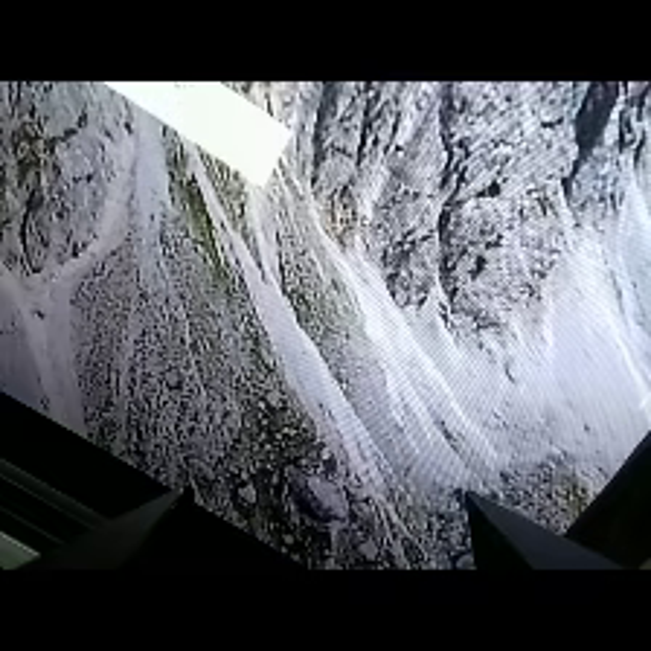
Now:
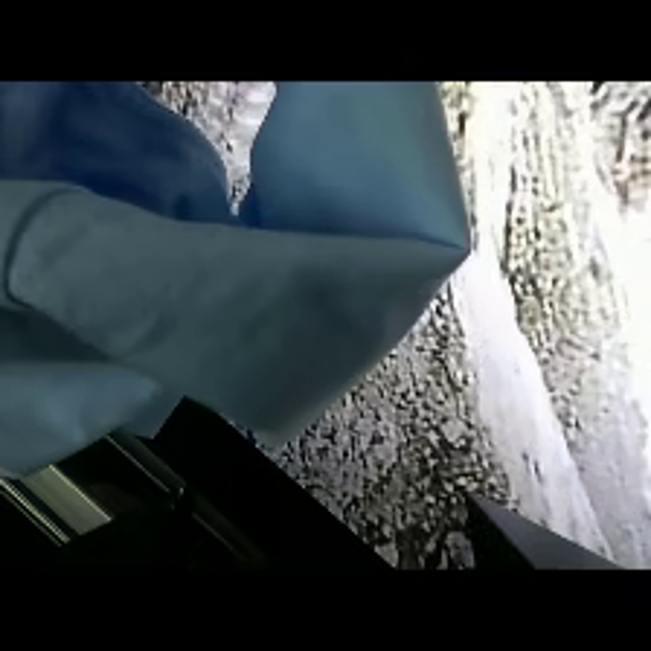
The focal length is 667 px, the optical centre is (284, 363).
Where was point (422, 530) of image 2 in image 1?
[268, 470]
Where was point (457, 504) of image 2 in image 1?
[286, 446]
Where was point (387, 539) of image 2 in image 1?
[246, 482]
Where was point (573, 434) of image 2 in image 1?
[345, 386]
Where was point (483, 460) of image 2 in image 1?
[296, 413]
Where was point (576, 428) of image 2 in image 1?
[346, 382]
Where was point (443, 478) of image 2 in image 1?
[273, 431]
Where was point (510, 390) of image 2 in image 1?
[302, 365]
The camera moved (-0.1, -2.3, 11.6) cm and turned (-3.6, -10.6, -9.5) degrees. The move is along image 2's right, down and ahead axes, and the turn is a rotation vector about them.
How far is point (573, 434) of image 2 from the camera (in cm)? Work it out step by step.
Match in image 1: (345, 386)
Lens distortion: small
With the camera's turn undone = (345, 386) rotated by (3.6, 10.6, 9.5) degrees = (471, 365)
Shift in x = 471 - 573 = -102 px
Pixels from centre = 471 - 284 = 187 px
Depth = (focal length * move right - pixels from centre * move ahead) / shift = (667 * (-0.1) - 187 * 11.6) / (-102) = (-66.7 - 2169.2) / (-102) = -2235.9 / (-102) = 21.9 cm
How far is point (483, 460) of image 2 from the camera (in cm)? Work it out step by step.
Match in image 1: (296, 413)
Lens distortion: small
With the camera's turn undone = (296, 413) rotated by (3.6, 10.6, 9.5) degrees = (415, 383)
Shift in y = 383 - 460 = -77 px
Pixels from centre = 383 - 363 = 20 px
Depth = (focal length * move down - pixels from centre * move ahead) / shift = (667 * (-2.3) - 20 * 11.6) / (-77) = (-1534.1 - 232) / (-77) = -1766.1 / (-77) = 22.9 cm
